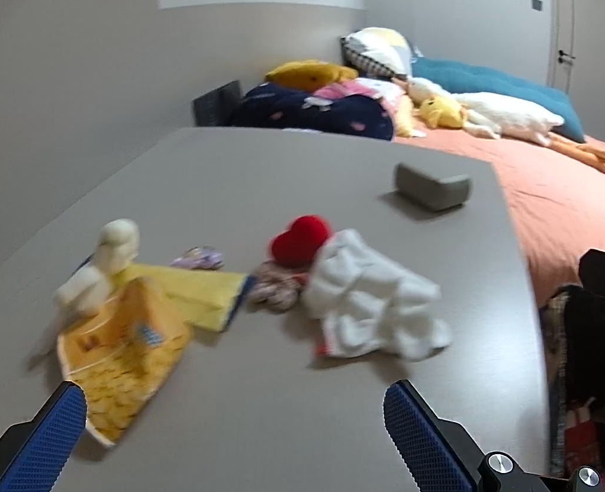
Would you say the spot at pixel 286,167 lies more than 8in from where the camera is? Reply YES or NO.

YES

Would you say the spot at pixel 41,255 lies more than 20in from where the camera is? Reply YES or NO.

NO

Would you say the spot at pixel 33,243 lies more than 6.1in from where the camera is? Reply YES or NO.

YES

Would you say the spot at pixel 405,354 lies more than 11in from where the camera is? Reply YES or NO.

NO

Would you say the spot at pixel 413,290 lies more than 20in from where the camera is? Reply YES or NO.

NO

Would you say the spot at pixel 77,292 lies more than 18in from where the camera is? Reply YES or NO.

NO

